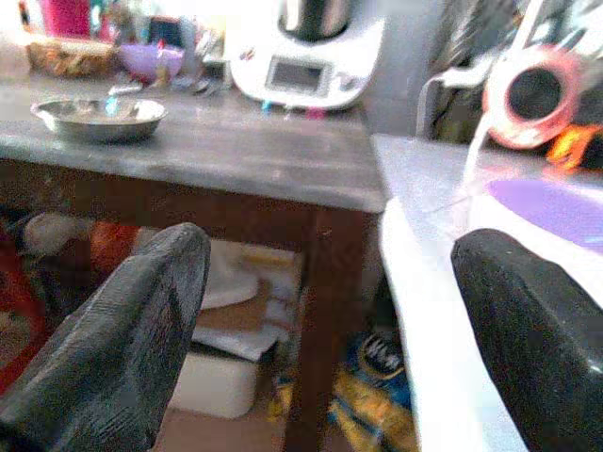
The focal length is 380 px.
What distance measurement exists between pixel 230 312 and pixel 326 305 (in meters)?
0.428

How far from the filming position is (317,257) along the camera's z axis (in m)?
0.414

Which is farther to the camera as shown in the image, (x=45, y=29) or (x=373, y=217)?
(x=45, y=29)

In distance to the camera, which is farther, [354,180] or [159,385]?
[354,180]

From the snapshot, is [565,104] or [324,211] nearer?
[324,211]

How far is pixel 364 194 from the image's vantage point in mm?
366

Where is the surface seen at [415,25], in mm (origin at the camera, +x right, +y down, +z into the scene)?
(267, -439, 869)

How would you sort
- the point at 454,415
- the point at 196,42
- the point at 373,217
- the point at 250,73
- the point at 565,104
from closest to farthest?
the point at 454,415
the point at 373,217
the point at 565,104
the point at 250,73
the point at 196,42

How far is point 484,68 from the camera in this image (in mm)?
661

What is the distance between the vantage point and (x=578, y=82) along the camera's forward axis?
0.561m

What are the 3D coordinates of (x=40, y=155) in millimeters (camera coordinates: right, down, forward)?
(-257, -62, 380)

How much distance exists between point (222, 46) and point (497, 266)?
92.6 centimetres

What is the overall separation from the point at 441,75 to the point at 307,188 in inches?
19.33

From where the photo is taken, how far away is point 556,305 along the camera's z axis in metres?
0.064

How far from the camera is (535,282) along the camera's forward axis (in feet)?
0.228

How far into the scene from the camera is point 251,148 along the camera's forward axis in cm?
45.9

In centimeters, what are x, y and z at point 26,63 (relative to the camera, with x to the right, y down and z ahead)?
(-47.3, -26.9, 66.7)

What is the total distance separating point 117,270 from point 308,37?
2.416 feet

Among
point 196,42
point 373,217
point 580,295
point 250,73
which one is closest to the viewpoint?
point 580,295

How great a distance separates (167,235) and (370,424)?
27.70 inches

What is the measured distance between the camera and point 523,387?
0.233 feet

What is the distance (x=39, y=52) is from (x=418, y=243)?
30.69 inches

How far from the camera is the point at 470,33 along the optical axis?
725 millimetres
